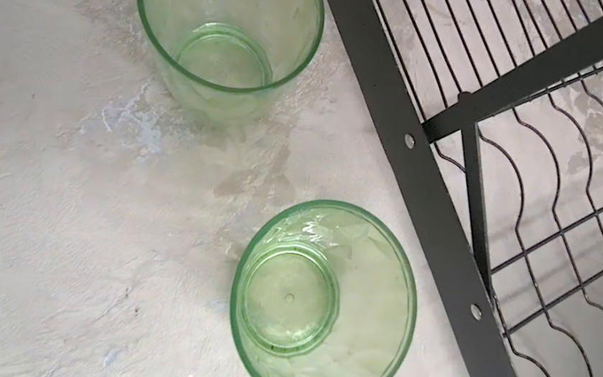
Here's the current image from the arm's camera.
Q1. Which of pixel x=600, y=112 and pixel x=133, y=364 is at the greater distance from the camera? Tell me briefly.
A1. It's pixel x=600, y=112.

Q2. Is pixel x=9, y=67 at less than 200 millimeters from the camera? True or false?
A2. false

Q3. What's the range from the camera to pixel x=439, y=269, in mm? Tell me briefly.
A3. It's about 282 millimeters away.

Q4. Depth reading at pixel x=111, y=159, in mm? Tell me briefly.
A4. 288 millimeters, roughly.

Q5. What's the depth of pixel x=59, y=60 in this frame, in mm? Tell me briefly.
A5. Somewhere near 292 millimeters.

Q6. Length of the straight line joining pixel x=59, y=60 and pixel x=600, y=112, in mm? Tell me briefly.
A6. The distance is about 375 millimeters.

